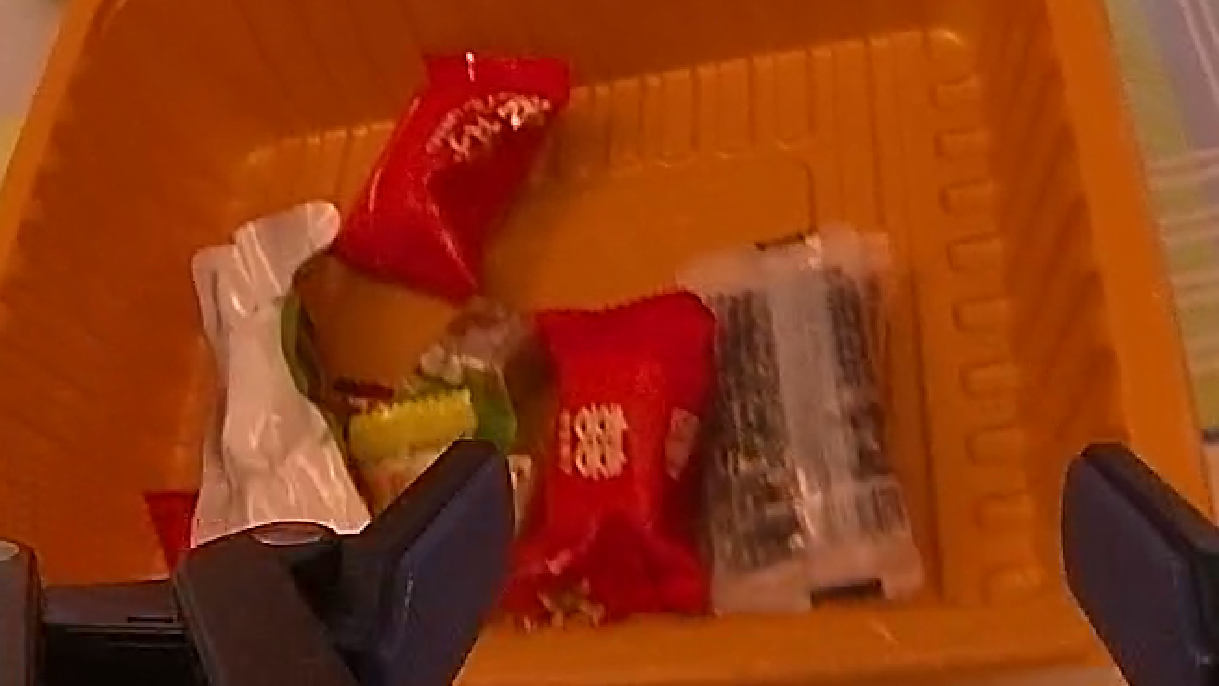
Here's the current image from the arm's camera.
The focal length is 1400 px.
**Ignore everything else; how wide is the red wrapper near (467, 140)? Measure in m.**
Best guess: 0.035 m.

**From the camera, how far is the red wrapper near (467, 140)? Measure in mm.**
The camera is 339 mm from the red wrapper near (467, 140).

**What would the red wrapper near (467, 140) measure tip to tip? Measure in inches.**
My estimate is 2.5 in.

